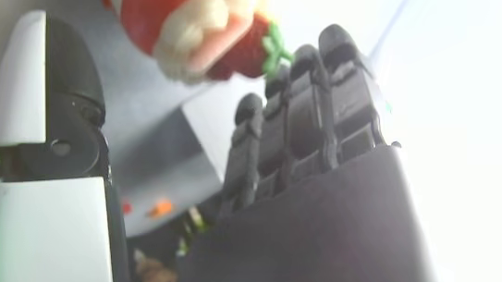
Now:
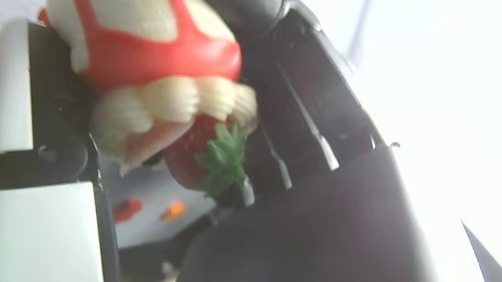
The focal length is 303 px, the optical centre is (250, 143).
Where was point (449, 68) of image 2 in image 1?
[469, 98]
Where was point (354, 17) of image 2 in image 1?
[379, 32]
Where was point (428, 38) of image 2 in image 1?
[453, 65]
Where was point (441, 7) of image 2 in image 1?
[475, 37]
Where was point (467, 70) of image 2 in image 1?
[488, 103]
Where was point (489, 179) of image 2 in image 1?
[487, 208]
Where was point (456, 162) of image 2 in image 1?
[455, 187]
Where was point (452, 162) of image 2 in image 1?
[451, 186]
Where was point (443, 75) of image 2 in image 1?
[461, 103]
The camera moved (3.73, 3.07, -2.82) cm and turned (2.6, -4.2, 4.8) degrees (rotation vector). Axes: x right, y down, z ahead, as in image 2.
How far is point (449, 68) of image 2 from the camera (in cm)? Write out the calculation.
Same point in image 1: (469, 98)
Lens distortion: small
Without the rotation = (469, 98) rotated by (-2.6, 4.2, -4.8) degrees = (499, 90)
Parallax in x = 499 − 449 = 50 px
Pixels from centre = 499 − 250 = 249 px
Depth = (focal length × move right − pixels from centre × move ahead) ÷ parallax = (303 × 3.73 − 249 × (-2.82)) ÷ 50 = (1130.19 − (-702.18)) ÷ 50 = 1832.37 ÷ 50 = 36.6 cm
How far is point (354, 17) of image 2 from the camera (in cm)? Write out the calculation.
Same point in image 1: (379, 32)
Lens distortion: small
Without the rotation = (379, 32) rotated by (-2.6, 4.2, -4.8) degrees = (394, 32)
Parallax in x = 394 − 354 = 40 px
Pixels from centre = 394 − 250 = 144 px
Depth = (focal length × move right − pixels from centre × move ahead) ÷ parallax = (303 × 3.73 − 144 × (-2.82)) ÷ 40 = (1130.19 − (-406.08)) ÷ 40 = 1536.27 ÷ 40 = 38.4 cm
